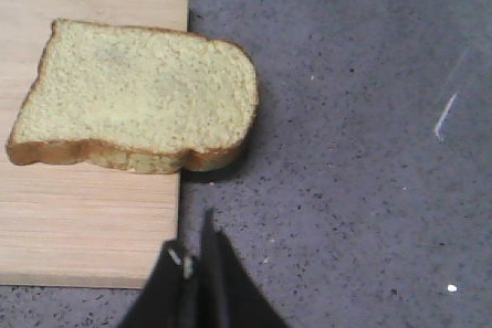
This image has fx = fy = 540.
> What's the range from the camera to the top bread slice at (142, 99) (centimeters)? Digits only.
33.6
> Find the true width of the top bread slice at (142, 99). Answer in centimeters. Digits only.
13.9
